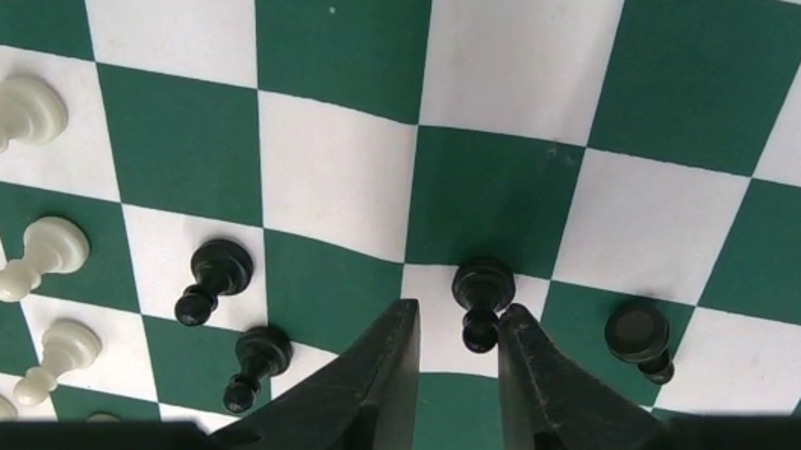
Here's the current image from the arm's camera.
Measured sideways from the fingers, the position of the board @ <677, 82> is 5 centimeters right.
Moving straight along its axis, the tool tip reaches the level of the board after 3 centimeters.
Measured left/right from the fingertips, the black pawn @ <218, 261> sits 6 centimeters left.
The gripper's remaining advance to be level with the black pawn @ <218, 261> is 2 centimeters.
